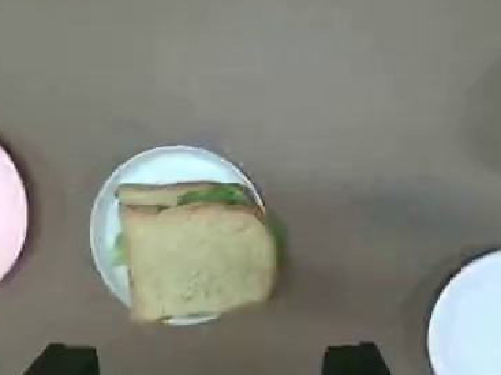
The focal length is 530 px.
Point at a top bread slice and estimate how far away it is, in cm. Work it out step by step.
Position in the image: (202, 258)
Edges: (128, 264), (276, 250)
Size in the image = √((276 - 128)² + (264 - 250)²) = 149 px
Actual size ≈ 14.1 cm
Depth = focal length × actual size / size in the image = 530 × 14.1 / 149 = 50.2 cm
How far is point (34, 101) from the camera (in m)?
0.558
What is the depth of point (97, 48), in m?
0.546
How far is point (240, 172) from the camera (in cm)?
52.9
